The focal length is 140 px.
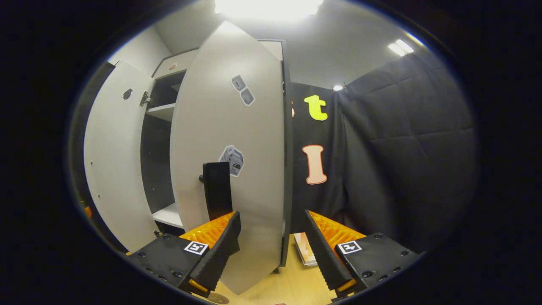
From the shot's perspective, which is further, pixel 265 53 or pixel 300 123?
pixel 300 123

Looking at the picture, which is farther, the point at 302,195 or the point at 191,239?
the point at 302,195

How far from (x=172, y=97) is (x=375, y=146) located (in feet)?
3.98

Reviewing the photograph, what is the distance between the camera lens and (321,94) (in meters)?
1.07

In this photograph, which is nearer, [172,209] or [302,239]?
[172,209]

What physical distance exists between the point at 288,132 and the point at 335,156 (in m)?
0.84

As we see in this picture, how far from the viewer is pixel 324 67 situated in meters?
1.10

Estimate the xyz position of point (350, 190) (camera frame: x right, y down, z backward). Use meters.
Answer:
(0.607, 0.304, -0.875)

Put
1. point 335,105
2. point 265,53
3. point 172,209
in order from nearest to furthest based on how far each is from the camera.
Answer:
point 265,53, point 172,209, point 335,105

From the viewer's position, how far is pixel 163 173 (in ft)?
1.52

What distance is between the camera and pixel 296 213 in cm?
88.2

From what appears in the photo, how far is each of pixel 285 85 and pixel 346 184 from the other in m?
0.96

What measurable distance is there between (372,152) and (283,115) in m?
0.79

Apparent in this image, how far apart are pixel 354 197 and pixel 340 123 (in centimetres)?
69.1

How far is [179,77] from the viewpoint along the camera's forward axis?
0.36 metres

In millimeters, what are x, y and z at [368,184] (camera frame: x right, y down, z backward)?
(670, 224, -737)

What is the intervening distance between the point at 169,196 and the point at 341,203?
3.789ft

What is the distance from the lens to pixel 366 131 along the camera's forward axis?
0.77m

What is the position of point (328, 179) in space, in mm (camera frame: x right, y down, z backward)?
(432, 206, -948)

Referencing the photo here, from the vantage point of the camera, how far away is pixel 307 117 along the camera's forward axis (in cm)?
98.6

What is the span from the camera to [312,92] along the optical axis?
3.461 feet

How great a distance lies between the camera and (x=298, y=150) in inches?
36.26

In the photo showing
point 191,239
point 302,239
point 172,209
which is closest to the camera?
point 191,239
